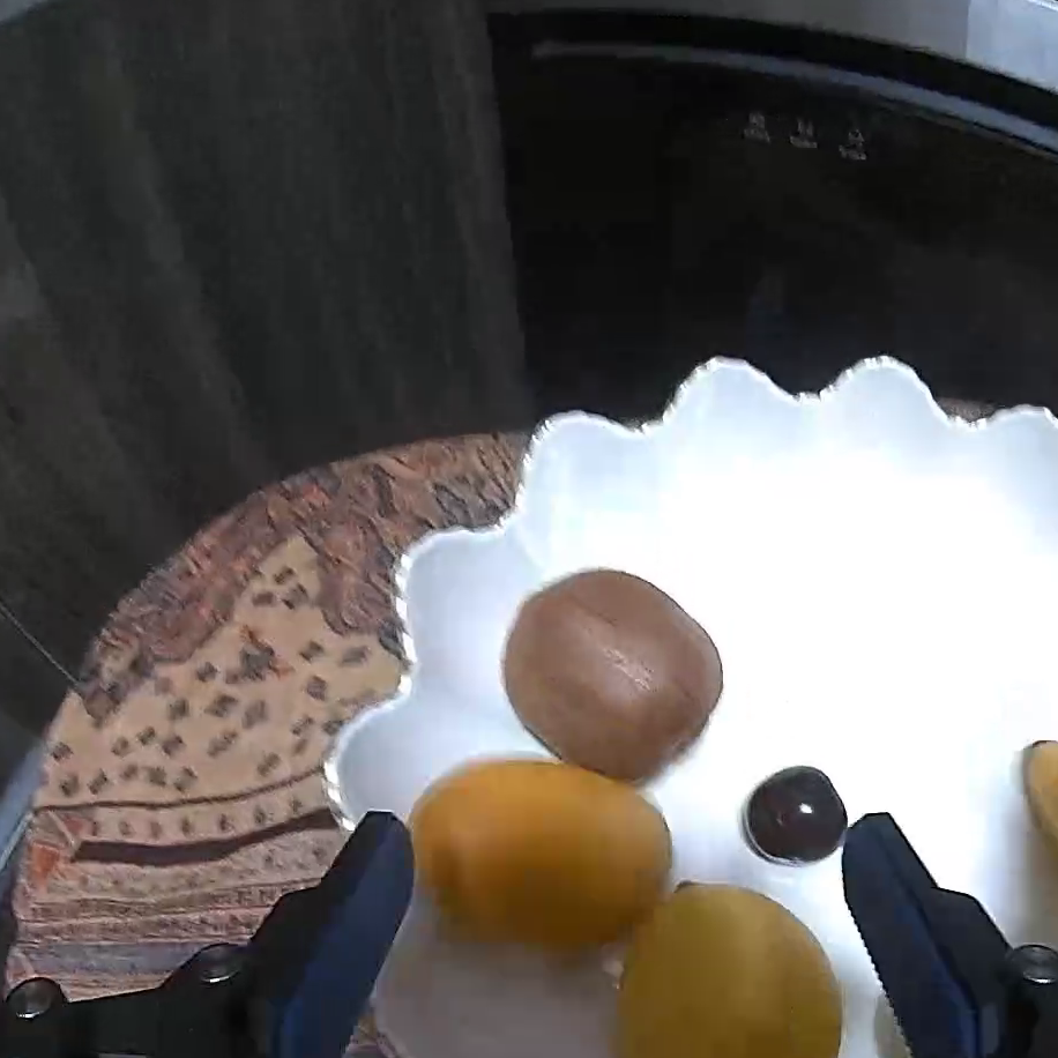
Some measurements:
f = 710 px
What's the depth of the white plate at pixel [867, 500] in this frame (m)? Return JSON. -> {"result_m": 0.244}
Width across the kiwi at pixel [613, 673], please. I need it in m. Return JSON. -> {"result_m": 0.062}
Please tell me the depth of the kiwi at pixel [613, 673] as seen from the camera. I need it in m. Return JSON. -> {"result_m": 0.187}
